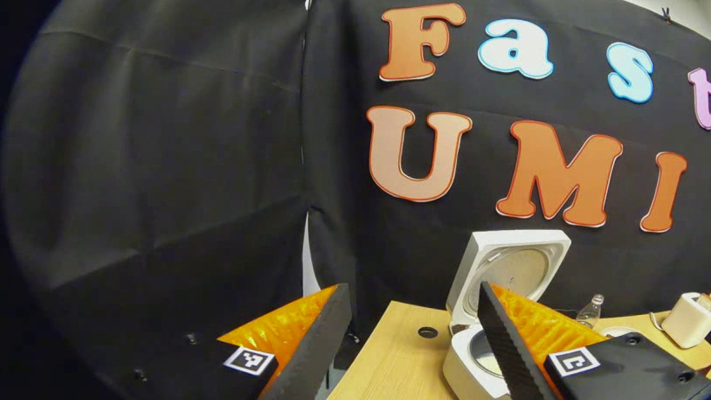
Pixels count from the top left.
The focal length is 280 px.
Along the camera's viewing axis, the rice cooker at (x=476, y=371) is 36.5 centimeters out.
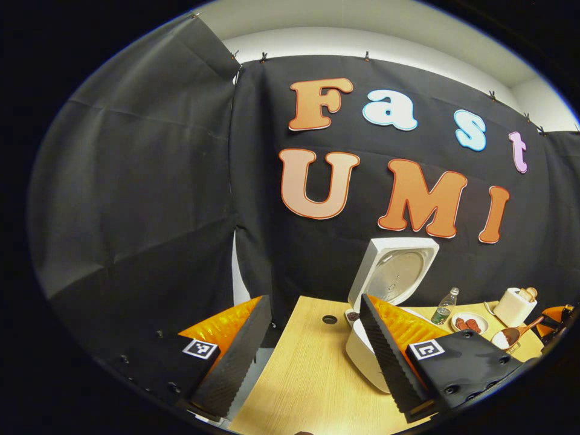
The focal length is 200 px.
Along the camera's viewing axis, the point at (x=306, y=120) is 73.1 centimeters out.
